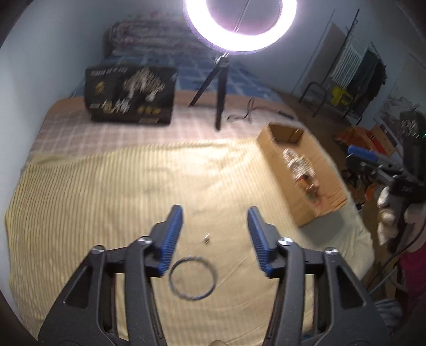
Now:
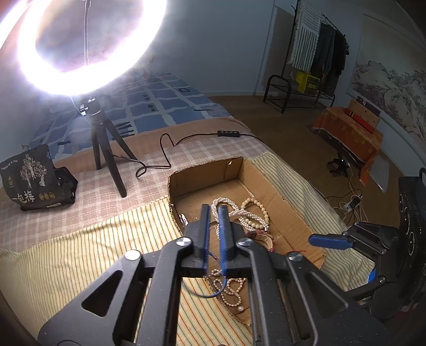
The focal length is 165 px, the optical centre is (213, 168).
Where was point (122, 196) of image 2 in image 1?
[218, 129]
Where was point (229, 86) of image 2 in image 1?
[272, 79]
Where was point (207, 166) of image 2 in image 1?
[284, 128]
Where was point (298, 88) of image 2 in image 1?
[332, 100]
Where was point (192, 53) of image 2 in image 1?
hidden
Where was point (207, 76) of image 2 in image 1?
[256, 65]
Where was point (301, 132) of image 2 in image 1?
[326, 138]
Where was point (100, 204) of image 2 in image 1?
[199, 130]
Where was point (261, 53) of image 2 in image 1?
[307, 59]
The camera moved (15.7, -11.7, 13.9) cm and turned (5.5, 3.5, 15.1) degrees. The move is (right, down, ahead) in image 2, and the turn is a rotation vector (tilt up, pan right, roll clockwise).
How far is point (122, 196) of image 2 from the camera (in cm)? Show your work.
Match in image 1: (218, 129)
Lens distortion: too large to triangulate
Depth ≈ 30.5 cm
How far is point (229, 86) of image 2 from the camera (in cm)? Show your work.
Match in image 1: (272, 79)
Lens distortion: too large to triangulate
Depth ≈ 177.7 cm
